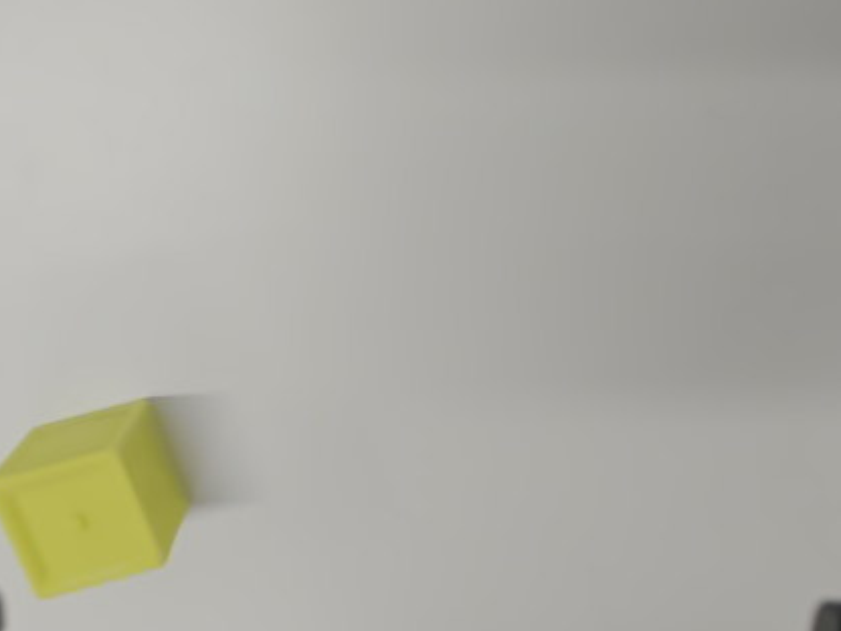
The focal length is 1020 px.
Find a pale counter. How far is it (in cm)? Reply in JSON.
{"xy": [563, 164], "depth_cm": 41.5}
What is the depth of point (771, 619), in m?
0.481
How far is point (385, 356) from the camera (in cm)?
44.0
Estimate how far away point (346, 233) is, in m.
0.423
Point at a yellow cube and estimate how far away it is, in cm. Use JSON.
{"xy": [87, 500], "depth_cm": 40.5}
